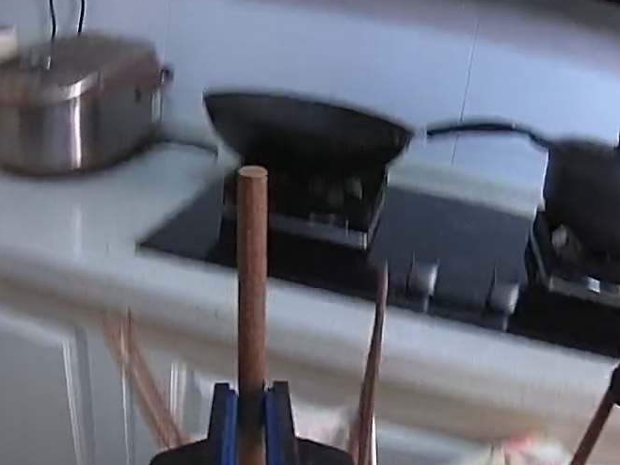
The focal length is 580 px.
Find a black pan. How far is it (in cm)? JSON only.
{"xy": [278, 131], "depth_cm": 69.6}
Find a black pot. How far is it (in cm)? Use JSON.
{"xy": [617, 199], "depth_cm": 62.7}
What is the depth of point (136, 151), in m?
1.020
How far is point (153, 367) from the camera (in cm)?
70.6
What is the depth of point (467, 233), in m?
0.851
